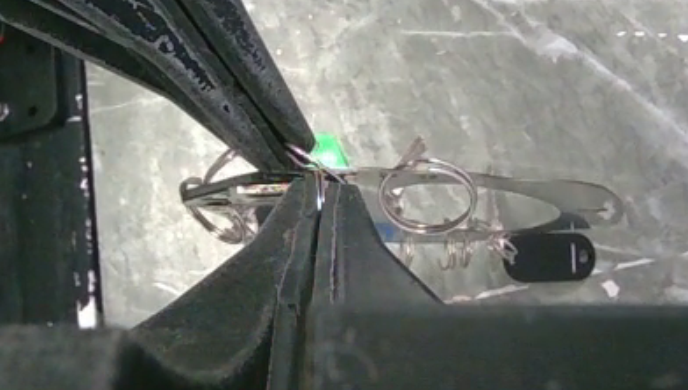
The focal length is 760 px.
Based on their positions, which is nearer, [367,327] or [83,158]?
[367,327]

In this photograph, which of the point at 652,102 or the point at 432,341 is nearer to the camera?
the point at 432,341

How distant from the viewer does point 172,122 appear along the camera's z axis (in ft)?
1.391

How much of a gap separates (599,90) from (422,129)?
0.295 ft

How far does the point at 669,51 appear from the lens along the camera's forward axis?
366mm

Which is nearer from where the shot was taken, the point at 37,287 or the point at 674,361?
the point at 674,361

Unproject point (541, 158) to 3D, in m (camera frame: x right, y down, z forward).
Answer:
(0.097, -0.018, 0.372)

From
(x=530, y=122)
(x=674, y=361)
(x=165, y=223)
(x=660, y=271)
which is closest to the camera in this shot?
(x=674, y=361)

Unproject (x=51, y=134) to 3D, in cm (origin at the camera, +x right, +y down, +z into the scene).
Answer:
(-16.8, -3.5, 43.8)

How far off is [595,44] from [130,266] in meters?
0.268

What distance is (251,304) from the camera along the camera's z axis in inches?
3.45

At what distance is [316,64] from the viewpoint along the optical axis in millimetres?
409

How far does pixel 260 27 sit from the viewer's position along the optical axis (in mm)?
422

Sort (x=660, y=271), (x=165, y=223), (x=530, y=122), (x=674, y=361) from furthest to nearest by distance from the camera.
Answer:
1. (x=165, y=223)
2. (x=530, y=122)
3. (x=660, y=271)
4. (x=674, y=361)

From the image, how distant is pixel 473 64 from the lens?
1.274ft

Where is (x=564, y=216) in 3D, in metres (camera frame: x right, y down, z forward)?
(0.105, 0.010, 0.365)

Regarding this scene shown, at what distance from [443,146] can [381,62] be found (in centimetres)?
5.7

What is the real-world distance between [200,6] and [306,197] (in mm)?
37

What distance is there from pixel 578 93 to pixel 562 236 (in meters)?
0.072

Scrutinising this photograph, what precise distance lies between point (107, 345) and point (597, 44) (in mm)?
376

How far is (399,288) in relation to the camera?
92 millimetres

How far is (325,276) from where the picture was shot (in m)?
0.096

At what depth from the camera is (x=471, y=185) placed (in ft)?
1.215
